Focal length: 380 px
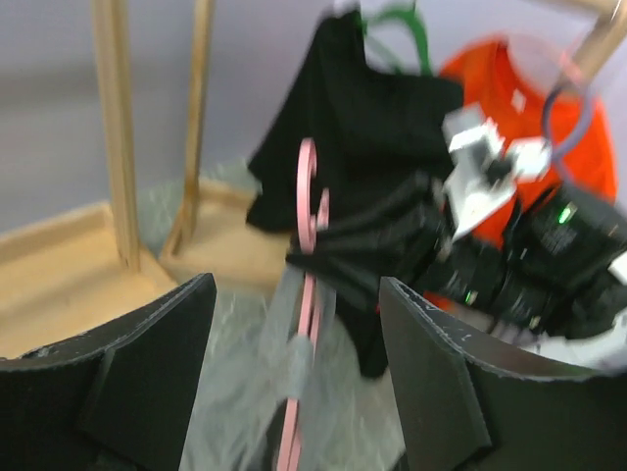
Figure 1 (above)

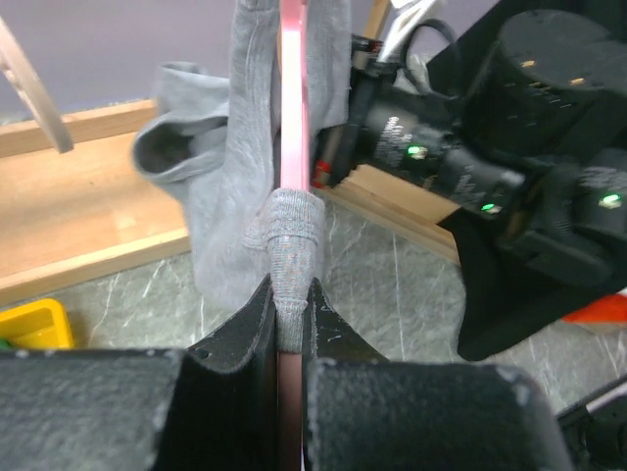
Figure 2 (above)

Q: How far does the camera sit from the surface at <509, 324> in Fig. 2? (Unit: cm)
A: approximately 51 centimeters
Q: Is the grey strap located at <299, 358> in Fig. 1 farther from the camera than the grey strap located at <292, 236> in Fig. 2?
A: yes
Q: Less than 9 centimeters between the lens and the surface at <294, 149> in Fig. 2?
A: no
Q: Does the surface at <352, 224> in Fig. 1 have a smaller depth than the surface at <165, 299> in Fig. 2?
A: yes
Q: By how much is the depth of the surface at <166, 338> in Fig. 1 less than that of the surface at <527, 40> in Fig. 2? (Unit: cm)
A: 8 centimeters
